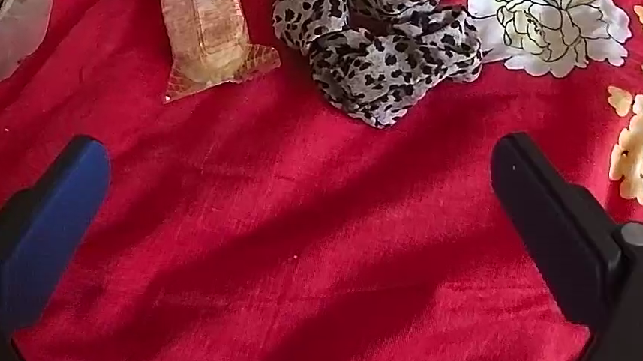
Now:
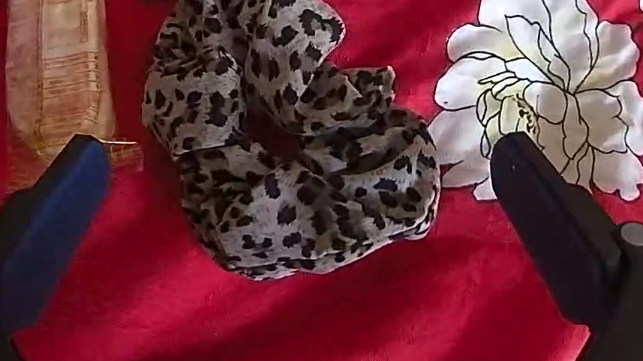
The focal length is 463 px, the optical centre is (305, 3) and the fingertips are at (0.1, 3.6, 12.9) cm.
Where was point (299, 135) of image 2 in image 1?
[389, 17]
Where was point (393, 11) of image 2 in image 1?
out of view
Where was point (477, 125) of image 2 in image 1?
[499, 26]
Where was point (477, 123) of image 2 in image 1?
[499, 25]
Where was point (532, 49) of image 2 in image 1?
out of view
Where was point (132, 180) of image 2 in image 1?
[266, 78]
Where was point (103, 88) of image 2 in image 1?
[242, 19]
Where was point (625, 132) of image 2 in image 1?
[606, 27]
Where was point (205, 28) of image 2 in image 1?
out of view
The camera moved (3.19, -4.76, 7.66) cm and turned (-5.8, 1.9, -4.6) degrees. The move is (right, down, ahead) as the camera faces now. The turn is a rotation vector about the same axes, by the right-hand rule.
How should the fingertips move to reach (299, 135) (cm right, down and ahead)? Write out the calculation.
Match in image 1: (389, 17)
Lens distortion: small
Without the rotation = (389, 17) rotated by (5.8, -1.9, 4.6) degrees = (374, -24)
Shift in y = -24 − 135 = -159 px
Pixels from centre = -24 − 3 = -27 px
Depth = (focal length × move down − pixels from centre × move ahead) / shift = (463 × (-4.76) − (-27) × 7.66) / (-159) = (-2203.88 − (-206.82)) / (-159) = -1997.06 / (-159) = 12.6 cm
Right of the camera = (x − centre x) × depth / focal length = (299 − 305) × 12.6 / 463 = -0.2 cm
Down from the camera = (y − centre y) × depth / focal length = (135 − 3) × 12.6 / 463 = 3.6 cm
Offset = (right, down, depth) − fingertips = (-0.2, 3.6, 12.6) − (0.1, 3.6, 12.9) = (-0.3, 0.0, -0.3) cm
Between the fingers? yes
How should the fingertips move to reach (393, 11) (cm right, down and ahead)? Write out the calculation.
Match in image 1: out of view, so can't triangulate
Depth ≈ 17.4 cm
Right of the camera = (x − centre x) × depth / focal length = (393 − 305) × 17.4 / 463 = 3.3 cm
Down from the camera = (y − centre y) × depth / focal length = (11 − 3) × 17.4 / 463 = 0.3 cm
Offset = (right, down, depth) − fingertips = (3.3, 0.3, 17.4) − (0.1, 3.6, 12.9) = (3.2, -3.3, 4.5) cm
Between the fingers? no
